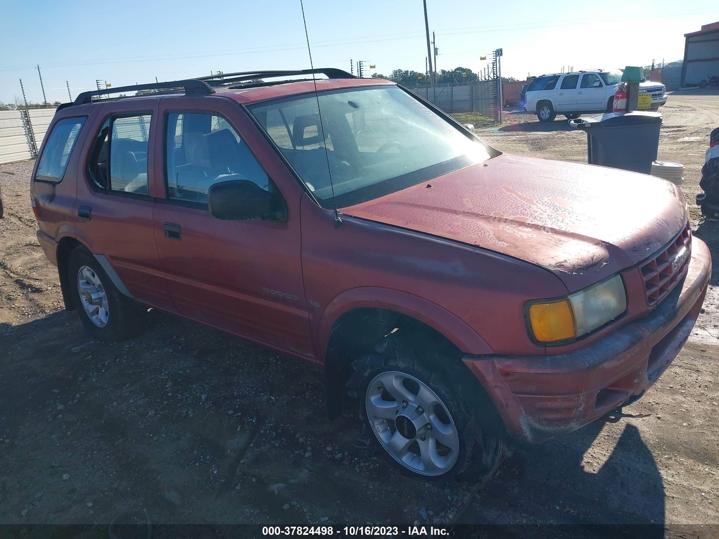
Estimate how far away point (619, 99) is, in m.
7.43
